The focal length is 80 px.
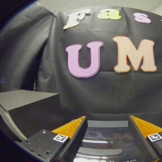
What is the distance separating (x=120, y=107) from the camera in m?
0.55

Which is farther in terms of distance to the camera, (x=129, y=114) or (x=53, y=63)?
(x=53, y=63)

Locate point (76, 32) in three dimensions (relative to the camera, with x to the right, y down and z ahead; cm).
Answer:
(-7.6, -45.4, 60.7)

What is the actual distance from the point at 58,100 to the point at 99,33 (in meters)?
0.59

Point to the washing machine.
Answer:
[105, 123]

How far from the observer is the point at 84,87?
2.077 ft

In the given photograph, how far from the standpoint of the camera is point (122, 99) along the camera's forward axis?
21.16 inches

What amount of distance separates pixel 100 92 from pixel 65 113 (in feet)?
1.37

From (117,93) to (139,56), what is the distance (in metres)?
0.35

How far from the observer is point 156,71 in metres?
0.43

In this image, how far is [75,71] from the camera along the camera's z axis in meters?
0.64

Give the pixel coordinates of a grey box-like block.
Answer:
(28, 103)

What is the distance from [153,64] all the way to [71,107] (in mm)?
780

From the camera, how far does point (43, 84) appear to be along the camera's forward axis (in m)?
0.75

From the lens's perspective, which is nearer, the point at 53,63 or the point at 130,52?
the point at 130,52

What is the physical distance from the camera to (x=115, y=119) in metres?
0.57

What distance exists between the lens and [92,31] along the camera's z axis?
560 mm

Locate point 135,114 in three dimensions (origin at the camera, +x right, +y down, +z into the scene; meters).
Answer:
(0.405, 0.314, 0.506)
